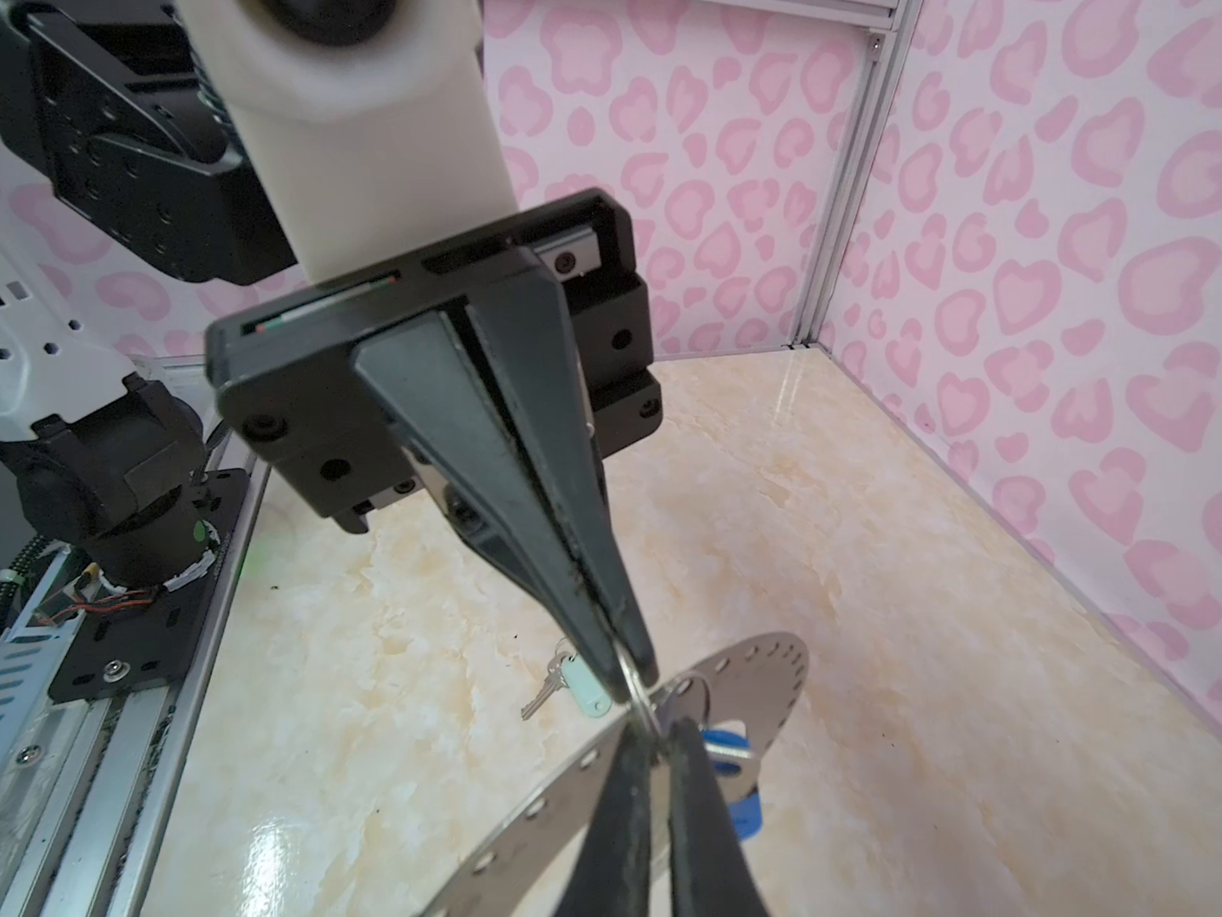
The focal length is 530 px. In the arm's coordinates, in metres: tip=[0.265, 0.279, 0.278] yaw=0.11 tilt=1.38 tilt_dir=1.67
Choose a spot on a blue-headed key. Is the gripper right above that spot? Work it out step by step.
Blue-headed key: at (731, 756)
Spot straight below the gripper: (660, 749)
Gap right in the image ≈ 0.018 m
Gap up in the image ≈ 0.011 m
Image right, in the arm's axes = (cos(yaw), sin(yaw)) = (cos(0.11), sin(0.11)) = (0.994, 0.110)
Image up, in the arm's axes = (-sin(yaw), cos(yaw)) = (-0.110, 0.994)
Move = gap right × image right + gap up × image up = 0.018 × (0.994, 0.110) + 0.011 × (-0.110, 0.994) = (0.017, 0.013) m
Target = tip + move = (0.265, 0.279) + (0.017, 0.013) = (0.282, 0.292) m
Distance to move = √(0.017² + 0.013²) = 0.021 m
Lined up (within 0.02 m)? 0.021 ≥ 0.02, so no
